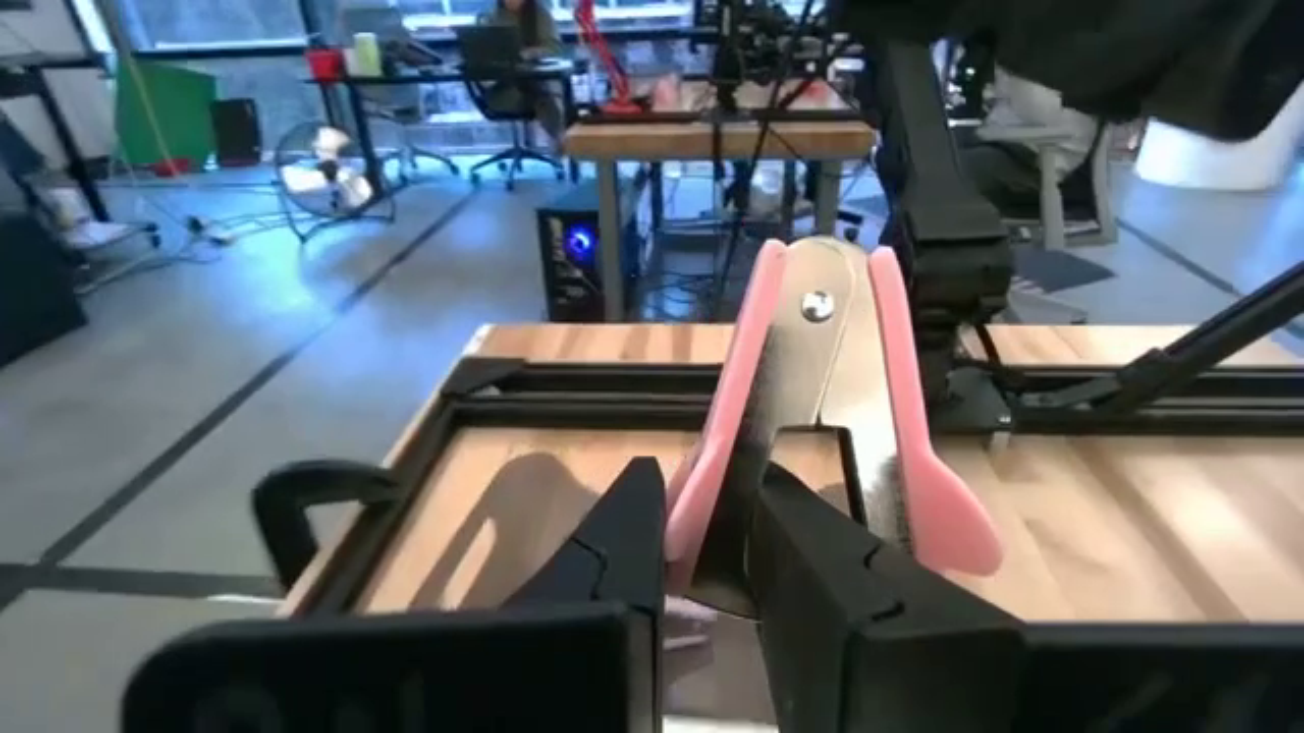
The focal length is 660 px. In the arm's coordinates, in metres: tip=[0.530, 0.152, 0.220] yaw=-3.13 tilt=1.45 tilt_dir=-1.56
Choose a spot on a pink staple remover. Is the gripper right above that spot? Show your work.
Pink staple remover: pixel (828, 398)
Spot straight below the gripper: (717, 488)
Offset right in the picture ≈ 0.017 m
Offset up in the picture ≈ -0.001 m
Picture right, in the arm's axes = (cos(yaw), sin(yaw)) = (cos(-3.13), sin(-3.13)) = (-1.000, -0.012)
Picture up, in the arm's axes = (-sin(yaw), cos(yaw)) = (0.012, -1.000)
Move = offset right × picture right + offset up × picture up = 0.017 × (-1.000, -0.012) + (-0.001) × (0.012, -1.000) = (-0.017, 0.001) m
Goal = tip + move = (0.530, 0.152) + (-0.017, 0.001) = (0.513, 0.153) m
Distance to move = √((-0.017)² + 0.001²) = 0.017 m
Lined up (within 0.02 m)? 0.017 < 0.02, so yes
